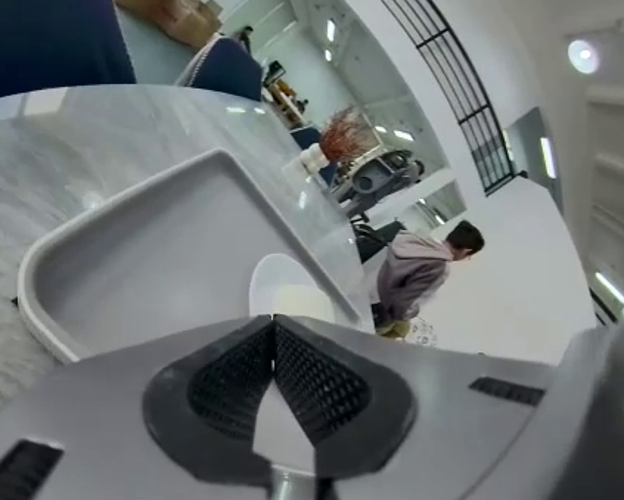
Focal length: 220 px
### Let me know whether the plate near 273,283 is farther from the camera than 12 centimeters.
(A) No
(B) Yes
(B)

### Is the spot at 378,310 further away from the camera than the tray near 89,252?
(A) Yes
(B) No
(A)

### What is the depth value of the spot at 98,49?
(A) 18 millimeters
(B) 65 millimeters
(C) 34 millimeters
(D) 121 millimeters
(D)

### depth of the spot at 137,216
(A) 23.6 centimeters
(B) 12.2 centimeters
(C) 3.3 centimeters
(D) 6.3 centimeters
(B)

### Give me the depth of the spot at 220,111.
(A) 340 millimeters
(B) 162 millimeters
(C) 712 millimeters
(A)

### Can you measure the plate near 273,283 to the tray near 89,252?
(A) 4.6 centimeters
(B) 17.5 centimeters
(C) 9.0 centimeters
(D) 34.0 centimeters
(B)

